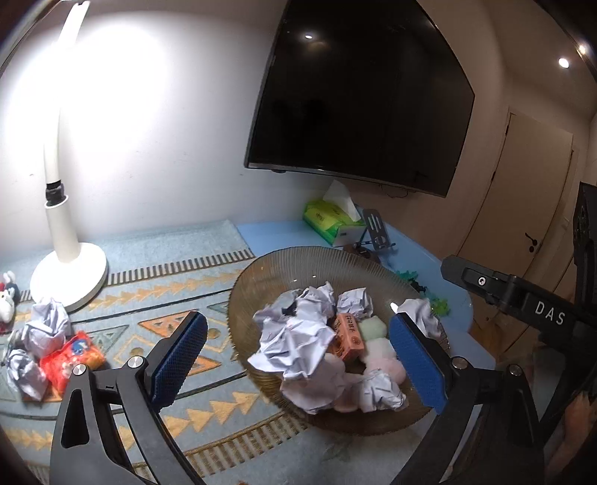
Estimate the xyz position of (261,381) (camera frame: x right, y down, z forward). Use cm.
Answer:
(-2.9, 10.9, 16.6)

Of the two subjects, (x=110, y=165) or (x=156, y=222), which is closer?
(x=110, y=165)

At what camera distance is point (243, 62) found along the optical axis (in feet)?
0.970

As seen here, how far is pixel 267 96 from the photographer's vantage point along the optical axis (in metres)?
0.271

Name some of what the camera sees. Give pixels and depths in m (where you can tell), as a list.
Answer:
- white lamp [66,269]
- woven blue mat [186,291]: 0.298 m
- crumpled paper ball [299,344]: 0.161 m

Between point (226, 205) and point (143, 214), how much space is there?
0.171 metres

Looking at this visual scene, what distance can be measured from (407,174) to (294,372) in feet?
2.032

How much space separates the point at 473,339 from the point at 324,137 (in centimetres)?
49.5

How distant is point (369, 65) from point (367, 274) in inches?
15.37

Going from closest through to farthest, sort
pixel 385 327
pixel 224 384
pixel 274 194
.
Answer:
pixel 224 384 → pixel 385 327 → pixel 274 194

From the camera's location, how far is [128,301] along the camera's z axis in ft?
0.810

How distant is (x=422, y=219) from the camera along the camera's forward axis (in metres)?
1.043

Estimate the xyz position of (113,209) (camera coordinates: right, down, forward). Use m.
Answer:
(-0.323, -0.070, 0.308)

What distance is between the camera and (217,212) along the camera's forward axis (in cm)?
44.7

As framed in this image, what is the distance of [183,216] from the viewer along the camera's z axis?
40.7cm

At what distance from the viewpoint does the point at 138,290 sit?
0.268 metres

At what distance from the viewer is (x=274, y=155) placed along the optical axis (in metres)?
0.333

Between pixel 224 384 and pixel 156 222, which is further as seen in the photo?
pixel 156 222
